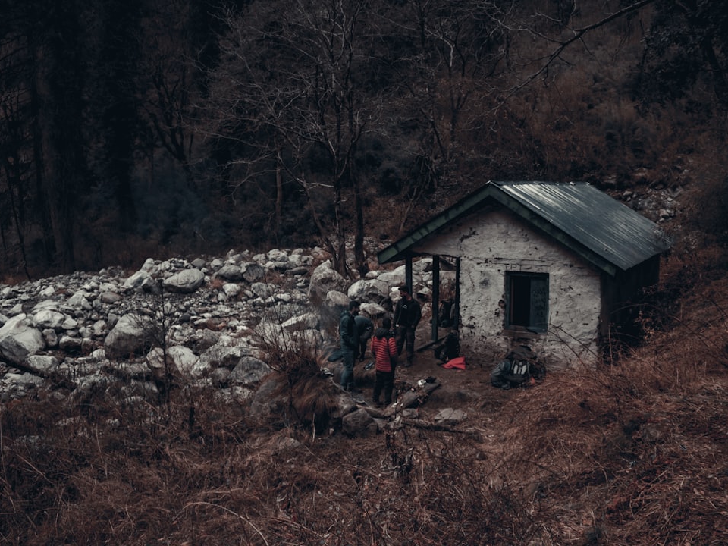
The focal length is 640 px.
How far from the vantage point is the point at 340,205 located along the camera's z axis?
2181 centimetres

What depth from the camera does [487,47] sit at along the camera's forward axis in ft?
91.8

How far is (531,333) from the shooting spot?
39.9 feet

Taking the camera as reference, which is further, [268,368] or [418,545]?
[268,368]

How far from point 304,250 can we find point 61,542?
61.9 feet

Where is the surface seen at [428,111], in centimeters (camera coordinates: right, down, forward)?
(244, -616, 2450)

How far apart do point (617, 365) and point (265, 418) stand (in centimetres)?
563

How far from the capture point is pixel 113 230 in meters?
27.2

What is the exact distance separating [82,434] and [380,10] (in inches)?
908

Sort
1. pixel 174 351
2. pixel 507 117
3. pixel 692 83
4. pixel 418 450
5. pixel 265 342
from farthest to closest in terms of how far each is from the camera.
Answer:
pixel 507 117
pixel 692 83
pixel 174 351
pixel 265 342
pixel 418 450

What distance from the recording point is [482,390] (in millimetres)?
11321

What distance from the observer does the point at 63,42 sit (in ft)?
78.7

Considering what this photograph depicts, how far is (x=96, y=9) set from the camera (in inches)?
1010

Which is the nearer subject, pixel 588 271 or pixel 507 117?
pixel 588 271

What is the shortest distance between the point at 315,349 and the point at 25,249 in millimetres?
19477

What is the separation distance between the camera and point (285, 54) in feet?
81.9

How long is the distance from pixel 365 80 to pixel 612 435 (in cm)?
2239

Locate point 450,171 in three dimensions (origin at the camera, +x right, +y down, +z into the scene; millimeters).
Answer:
(3234, -3802, 24156)

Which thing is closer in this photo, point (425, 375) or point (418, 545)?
point (418, 545)

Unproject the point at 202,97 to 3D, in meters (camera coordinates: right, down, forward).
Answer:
(-6.88, -7.46, 27.50)

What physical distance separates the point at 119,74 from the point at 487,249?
2040 centimetres

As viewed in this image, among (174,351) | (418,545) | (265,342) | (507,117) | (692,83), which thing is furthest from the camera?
(507,117)

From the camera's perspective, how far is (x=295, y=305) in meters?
17.7
